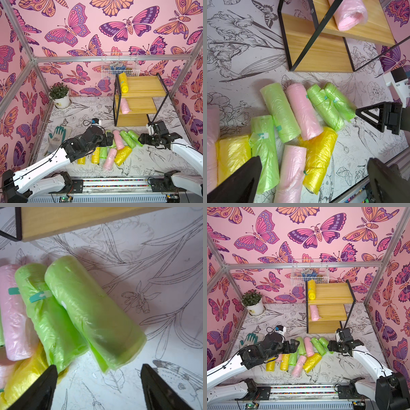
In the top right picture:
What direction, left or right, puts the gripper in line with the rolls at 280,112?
left

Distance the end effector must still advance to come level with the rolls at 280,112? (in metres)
0.160

